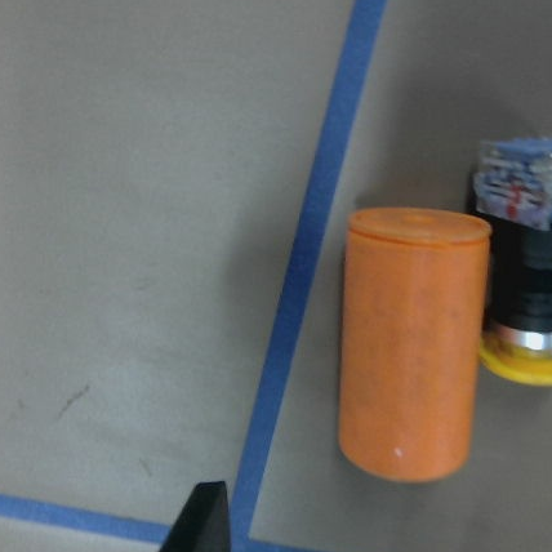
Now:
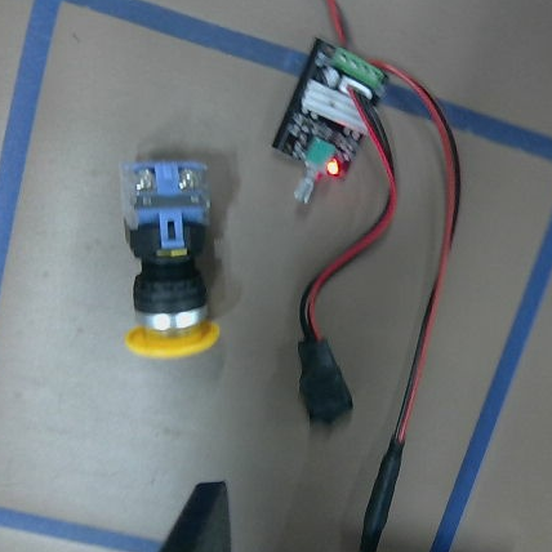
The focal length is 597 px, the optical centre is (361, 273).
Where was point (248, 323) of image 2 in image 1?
out of view
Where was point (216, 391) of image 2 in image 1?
[545, 411]
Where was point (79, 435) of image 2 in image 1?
hidden
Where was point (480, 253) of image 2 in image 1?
out of view
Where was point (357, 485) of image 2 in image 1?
out of view
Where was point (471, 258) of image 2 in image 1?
out of view
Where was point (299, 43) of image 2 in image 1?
out of view
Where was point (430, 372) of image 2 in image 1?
out of view
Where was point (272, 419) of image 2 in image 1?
out of view
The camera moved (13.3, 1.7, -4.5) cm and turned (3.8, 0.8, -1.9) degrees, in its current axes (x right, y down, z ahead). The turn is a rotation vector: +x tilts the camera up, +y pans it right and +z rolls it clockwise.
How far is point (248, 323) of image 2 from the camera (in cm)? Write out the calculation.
Match in image 1: out of view, so can't triangulate
Depth by eye: about 27.0 cm
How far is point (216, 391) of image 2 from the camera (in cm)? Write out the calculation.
Match in image 1: (545, 411)
Lens distortion: small
Without the rotation = (545, 411) rotated by (-3.8, -0.8, 1.9) degrees = (534, 459)
Disparity in x = 534 - 216 = 318 px
Pixels from centre = 534 - 361 = 173 px
Depth = (focal length * move right - pixels from centre * move ahead) / disparity = (597 * 13.3 - 173 * (-4.5)) / 318 = (7940.1 - (-778.5)) / 318 = 8718.6 / 318 = 27.4 cm
